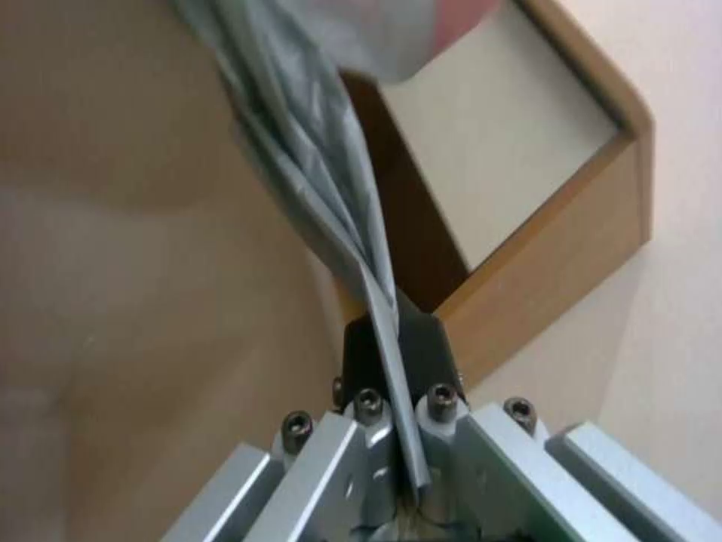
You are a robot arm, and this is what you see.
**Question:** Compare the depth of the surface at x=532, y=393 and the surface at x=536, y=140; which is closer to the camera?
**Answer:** the surface at x=536, y=140

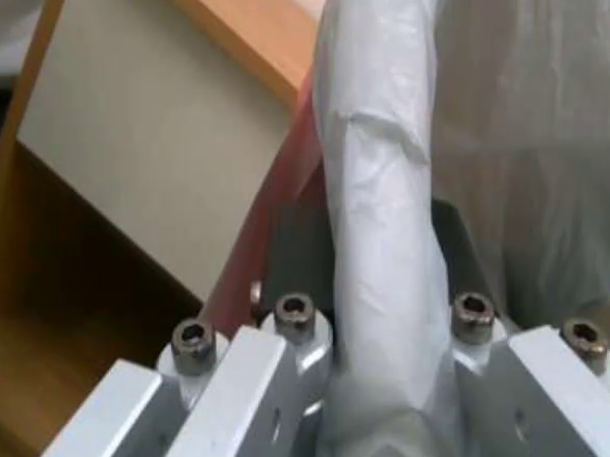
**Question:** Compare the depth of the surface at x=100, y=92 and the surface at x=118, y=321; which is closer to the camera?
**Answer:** the surface at x=100, y=92

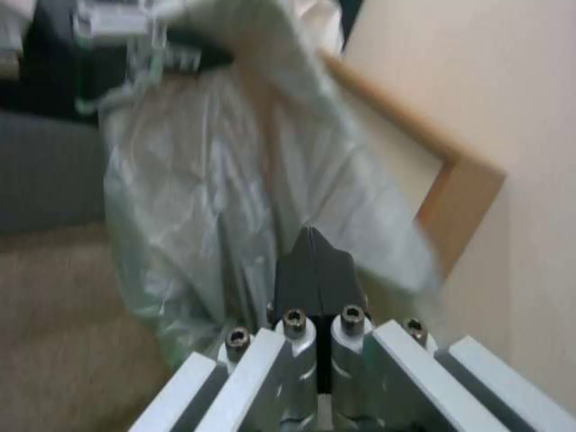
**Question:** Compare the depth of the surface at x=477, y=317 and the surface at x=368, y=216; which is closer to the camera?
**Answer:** the surface at x=368, y=216

